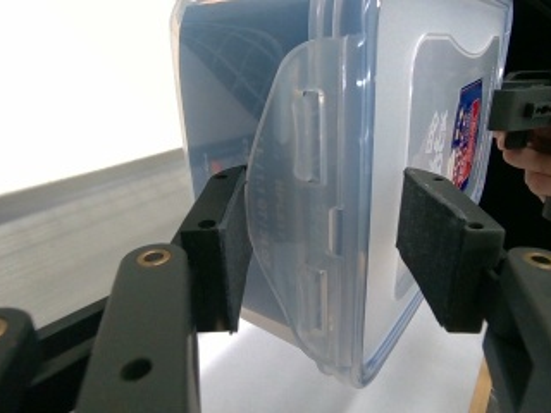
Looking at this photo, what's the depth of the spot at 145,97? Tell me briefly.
Depth: 476mm.
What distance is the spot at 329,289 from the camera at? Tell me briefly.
Roughly 115mm from the viewpoint.
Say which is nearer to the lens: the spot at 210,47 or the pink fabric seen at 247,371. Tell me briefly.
No pink fabric in view, so I can't say.
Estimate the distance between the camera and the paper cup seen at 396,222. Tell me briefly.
I don't see any paper cup in this image.
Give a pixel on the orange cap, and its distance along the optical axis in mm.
I can't answer that: there isn't an orange cap in the photo.
